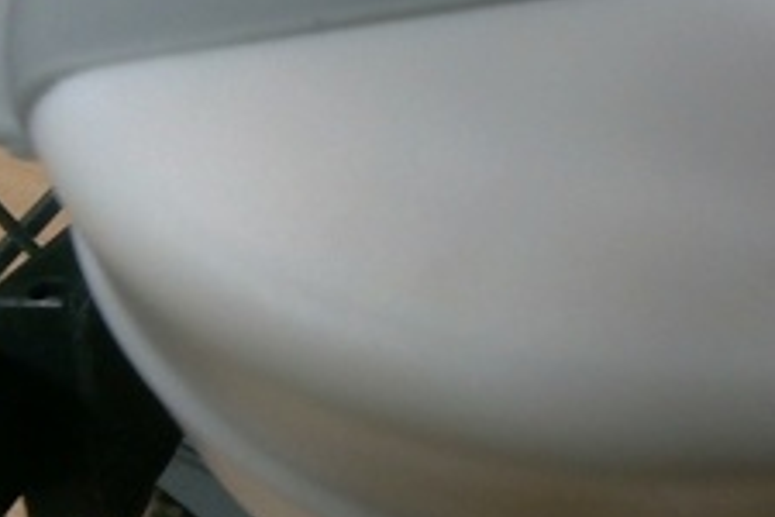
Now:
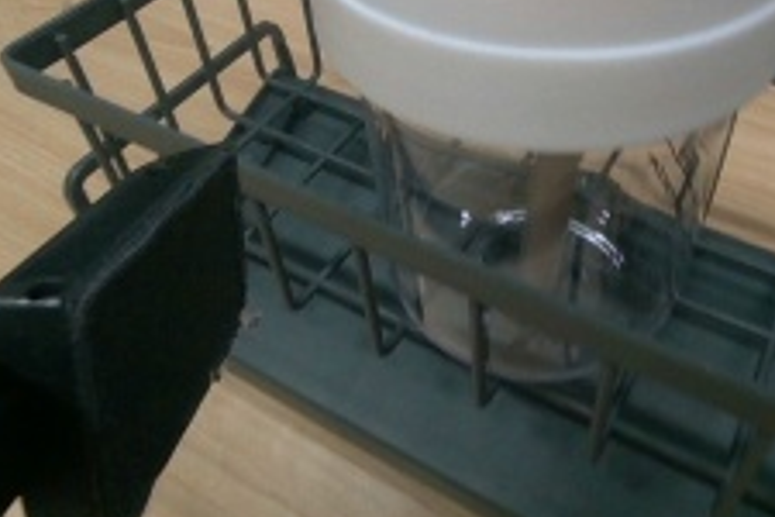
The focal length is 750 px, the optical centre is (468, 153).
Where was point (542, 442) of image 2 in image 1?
out of view
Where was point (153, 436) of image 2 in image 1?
on the gripper
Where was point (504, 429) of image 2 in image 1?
out of view
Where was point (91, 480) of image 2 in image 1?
on the gripper
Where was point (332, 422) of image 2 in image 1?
out of view
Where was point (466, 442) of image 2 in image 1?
out of view
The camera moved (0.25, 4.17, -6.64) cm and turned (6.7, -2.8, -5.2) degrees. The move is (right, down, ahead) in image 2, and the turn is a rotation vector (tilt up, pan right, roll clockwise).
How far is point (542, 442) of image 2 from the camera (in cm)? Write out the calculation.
In image 1: out of view, so can't triangulate
Depth: about 19.1 cm
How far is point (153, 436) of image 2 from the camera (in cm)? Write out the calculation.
In image 1: it moves with the camera, so can't triangulate
Depth: about 7.2 cm
